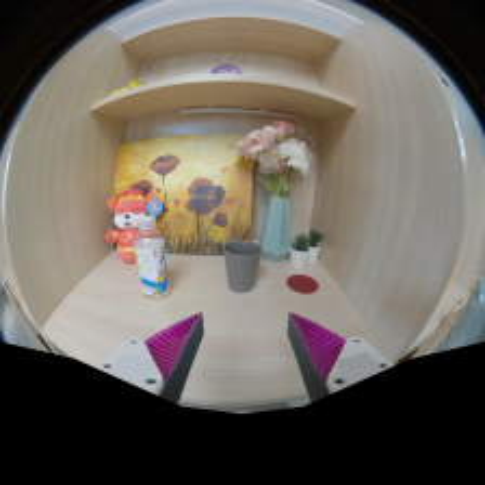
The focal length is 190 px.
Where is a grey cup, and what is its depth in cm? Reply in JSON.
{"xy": [241, 265], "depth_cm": 39.9}
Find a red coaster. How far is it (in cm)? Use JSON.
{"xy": [302, 282], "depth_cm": 48.8}
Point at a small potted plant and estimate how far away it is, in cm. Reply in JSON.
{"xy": [308, 245], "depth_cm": 55.5}
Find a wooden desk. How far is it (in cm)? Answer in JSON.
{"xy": [228, 325], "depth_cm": 33.7}
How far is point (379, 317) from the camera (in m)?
0.286
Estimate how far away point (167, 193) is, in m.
0.566
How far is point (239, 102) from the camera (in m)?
0.471
